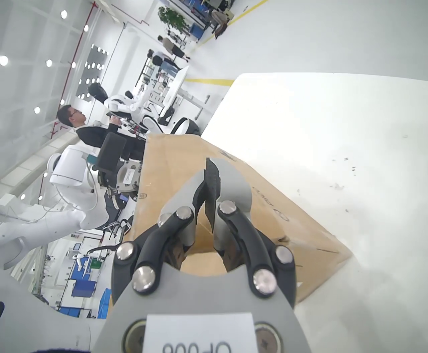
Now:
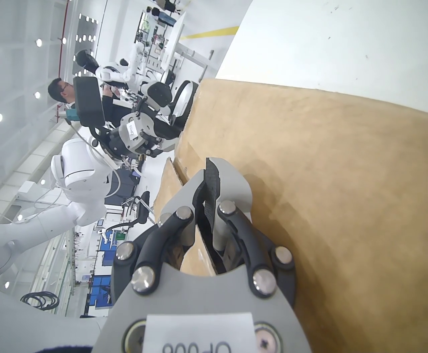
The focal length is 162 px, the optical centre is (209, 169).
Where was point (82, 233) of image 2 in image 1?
[54, 257]
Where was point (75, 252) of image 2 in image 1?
[42, 278]
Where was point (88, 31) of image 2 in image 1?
[97, 60]
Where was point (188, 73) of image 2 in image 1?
[186, 111]
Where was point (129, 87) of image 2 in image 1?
[132, 118]
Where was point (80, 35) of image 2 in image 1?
[90, 63]
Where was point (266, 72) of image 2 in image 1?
[239, 133]
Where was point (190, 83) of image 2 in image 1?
[187, 120]
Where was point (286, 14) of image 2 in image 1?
[254, 98]
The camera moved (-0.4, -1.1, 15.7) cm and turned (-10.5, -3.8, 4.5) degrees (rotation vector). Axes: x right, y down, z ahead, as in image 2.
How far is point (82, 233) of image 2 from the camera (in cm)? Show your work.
Same point in image 1: (54, 257)
Lens distortion: too large to triangulate
Depth by eye ≈ 573.3 cm
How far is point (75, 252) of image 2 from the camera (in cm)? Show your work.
Same point in image 1: (42, 278)
Lens distortion: too large to triangulate
Depth by eye ≈ 548.5 cm
